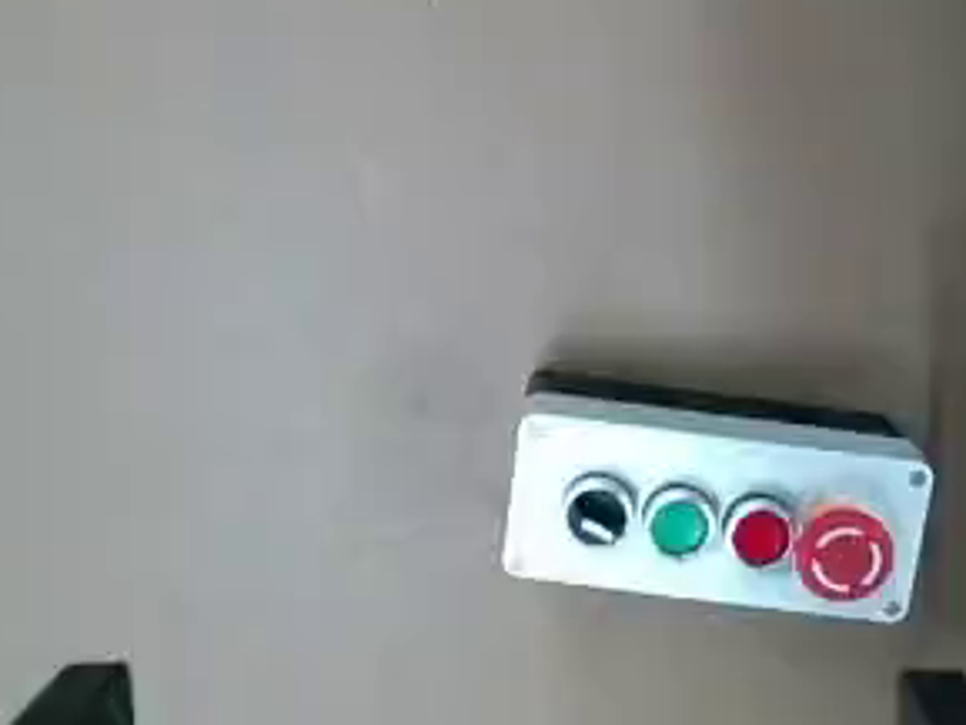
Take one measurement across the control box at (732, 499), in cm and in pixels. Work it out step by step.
Actual span: about 16.8 cm
Endpoints: (516, 471), (923, 525)
Span in the image = sqrt((923 - 516)^2 + (525 - 471)^2) = 411 px
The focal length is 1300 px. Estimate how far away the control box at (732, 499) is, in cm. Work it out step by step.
Depth = focal length * actual span / span in the image = 1300 * 16.8 / 411 = 53.1 cm
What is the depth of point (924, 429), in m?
0.594
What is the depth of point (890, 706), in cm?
62.0
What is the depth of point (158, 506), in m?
0.600
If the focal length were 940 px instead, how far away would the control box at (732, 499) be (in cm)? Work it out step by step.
Depth = focal length * actual span / span in the image = 940 * 16.8 / 411 = 38.4 cm
